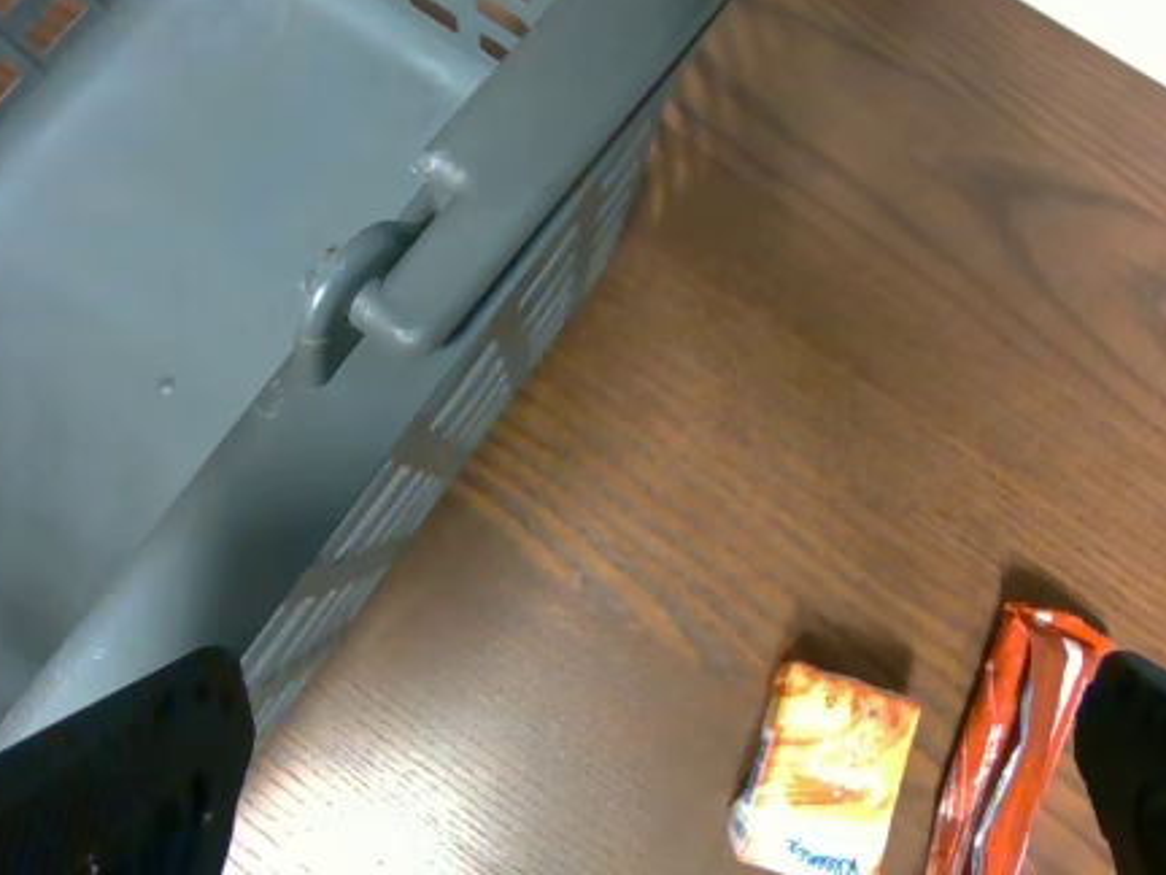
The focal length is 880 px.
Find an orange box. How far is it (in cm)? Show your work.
Position in the image: (816, 806)
Edges: (760, 759), (894, 801)
Span in the image = sqrt((894 - 760)^2 + (801 - 759)^2) = 140 px
True span: about 5.2 cm
Depth = focal length * true span / span in the image = 880 * 5.2 / 140 = 32.7 cm
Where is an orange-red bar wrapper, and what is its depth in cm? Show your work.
Position in the image: (1048, 649)
Edges: (964, 732), (1055, 764)
Span in the image = sqrt((1055 - 964)^2 + (764 - 732)^2) = 96 px
True span: about 3.7 cm
Depth = focal length * true span / span in the image = 880 * 3.7 / 96 = 33.9 cm
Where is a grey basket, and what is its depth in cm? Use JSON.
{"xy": [203, 228], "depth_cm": 37.6}
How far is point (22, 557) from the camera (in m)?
0.345
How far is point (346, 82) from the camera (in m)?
0.395
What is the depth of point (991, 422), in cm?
38.8
